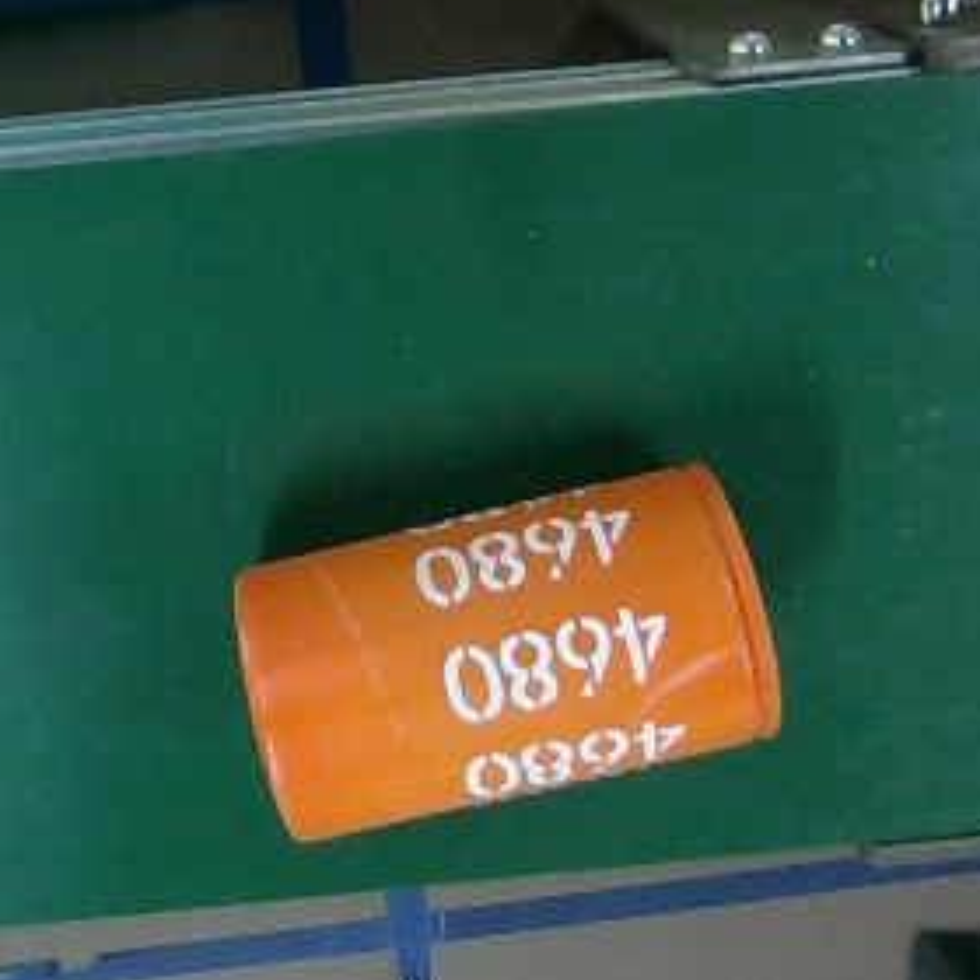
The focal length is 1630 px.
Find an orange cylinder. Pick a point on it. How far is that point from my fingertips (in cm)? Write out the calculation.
Where the fingertips would meet: pixel (403, 974), depth ≈ 16.0 cm
Orange cylinder: pixel (575, 635), depth ≈ 25.1 cm
Forward = object depth - fingertip depth = 25.1 - 16.0 = 9.1 cm
Right of the fingertips ≈ 3.3 cm
Down from the fingertips ≈ -2.0 cm
Distance = √(forward² + right² + down²) = √(9.1² + 3.3² + (-2.0)²) = 9.9 cm
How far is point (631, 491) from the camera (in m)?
0.263
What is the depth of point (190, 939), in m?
0.409
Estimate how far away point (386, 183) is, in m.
0.257
